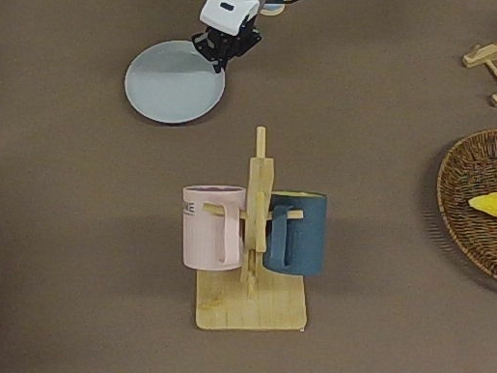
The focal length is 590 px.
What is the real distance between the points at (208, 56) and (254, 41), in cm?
8.7
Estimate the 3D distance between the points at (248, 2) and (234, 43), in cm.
13.0
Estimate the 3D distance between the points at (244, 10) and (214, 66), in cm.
20.0
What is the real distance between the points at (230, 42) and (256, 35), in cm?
5.2
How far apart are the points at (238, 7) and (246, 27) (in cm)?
7.3
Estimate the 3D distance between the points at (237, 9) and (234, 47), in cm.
14.4
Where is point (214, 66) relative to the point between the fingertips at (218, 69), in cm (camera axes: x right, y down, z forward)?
-0.7, -0.4, -2.3
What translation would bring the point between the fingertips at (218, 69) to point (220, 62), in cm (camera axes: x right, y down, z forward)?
0.4, -1.1, -3.5
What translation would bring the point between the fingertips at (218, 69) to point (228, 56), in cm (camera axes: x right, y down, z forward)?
1.8, -2.1, -4.3
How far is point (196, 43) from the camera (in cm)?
102.7
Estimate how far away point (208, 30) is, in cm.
102.4
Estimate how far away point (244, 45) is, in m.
1.072
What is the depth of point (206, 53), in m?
1.045
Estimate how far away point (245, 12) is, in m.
0.920
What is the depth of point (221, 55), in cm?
106.6
